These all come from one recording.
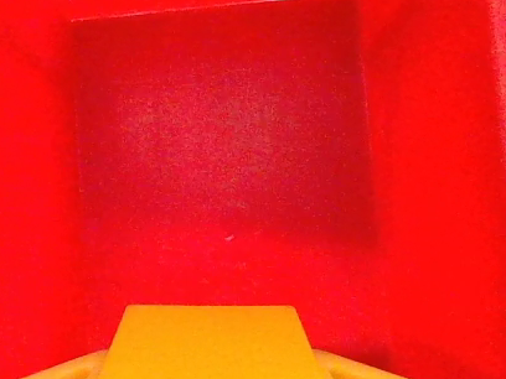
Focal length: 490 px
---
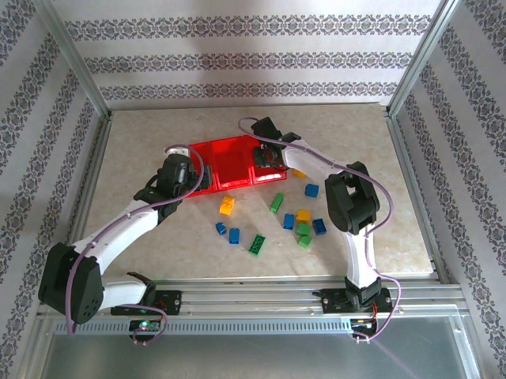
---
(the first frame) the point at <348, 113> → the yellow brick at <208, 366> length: 112 mm
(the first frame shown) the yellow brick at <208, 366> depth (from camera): 72 mm
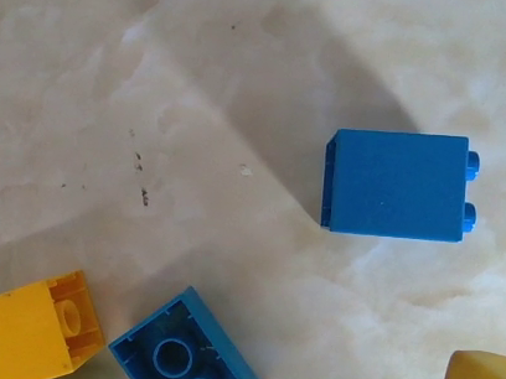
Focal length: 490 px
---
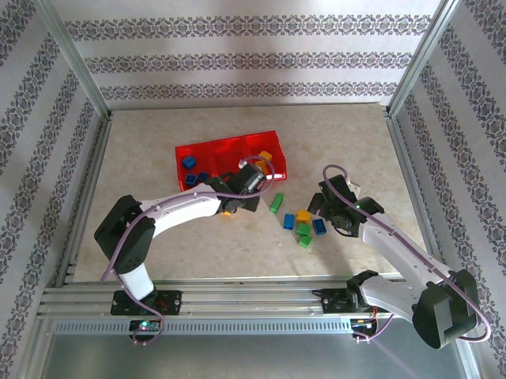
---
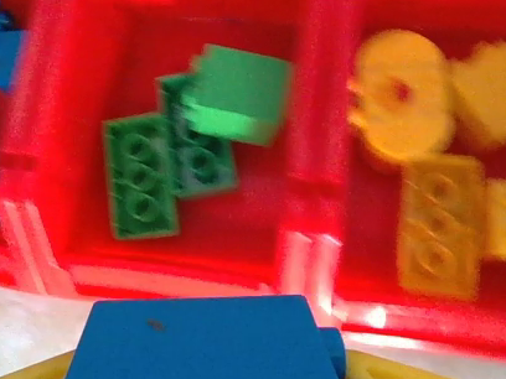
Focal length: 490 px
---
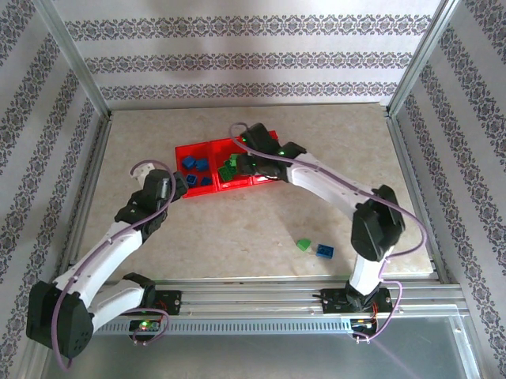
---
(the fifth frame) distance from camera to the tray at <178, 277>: 216 mm
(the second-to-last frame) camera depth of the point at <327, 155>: 186 mm
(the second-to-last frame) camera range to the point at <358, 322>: 210 mm
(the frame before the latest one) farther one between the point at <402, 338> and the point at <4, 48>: the point at <4, 48>
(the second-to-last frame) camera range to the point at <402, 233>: 231 mm
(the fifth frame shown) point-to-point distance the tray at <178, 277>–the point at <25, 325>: 109 mm
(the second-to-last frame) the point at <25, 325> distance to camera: 260 mm
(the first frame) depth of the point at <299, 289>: 159 mm
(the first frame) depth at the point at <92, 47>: 161 mm
